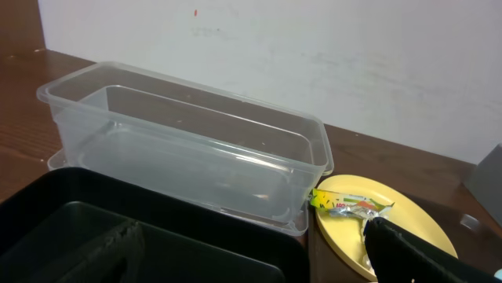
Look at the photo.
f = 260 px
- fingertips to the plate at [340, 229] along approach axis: 17.3 centimeters.
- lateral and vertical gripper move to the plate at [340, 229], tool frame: 11.3 centimeters right; 17.1 centimeters down.
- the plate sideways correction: 11.3 centimeters right.
